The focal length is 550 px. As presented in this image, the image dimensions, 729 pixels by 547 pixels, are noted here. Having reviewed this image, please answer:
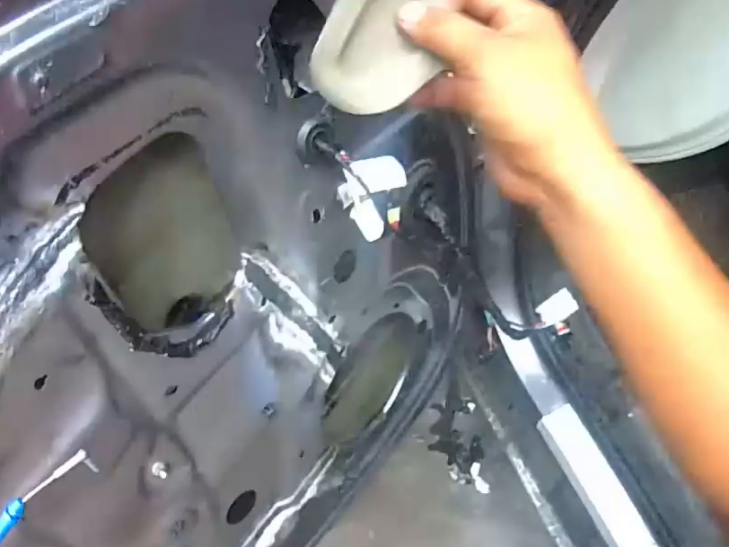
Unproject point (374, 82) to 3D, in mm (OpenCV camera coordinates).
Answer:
(3, -104, 289)

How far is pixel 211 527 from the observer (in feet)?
1.42

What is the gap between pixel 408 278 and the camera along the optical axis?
0.55 metres

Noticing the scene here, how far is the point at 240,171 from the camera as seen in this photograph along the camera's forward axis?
340mm

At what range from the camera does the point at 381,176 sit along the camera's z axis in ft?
1.14

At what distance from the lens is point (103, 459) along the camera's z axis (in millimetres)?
296

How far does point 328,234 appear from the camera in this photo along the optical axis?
0.40 m

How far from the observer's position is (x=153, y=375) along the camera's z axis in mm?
328

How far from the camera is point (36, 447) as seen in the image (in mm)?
255

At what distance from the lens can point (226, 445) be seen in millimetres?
421
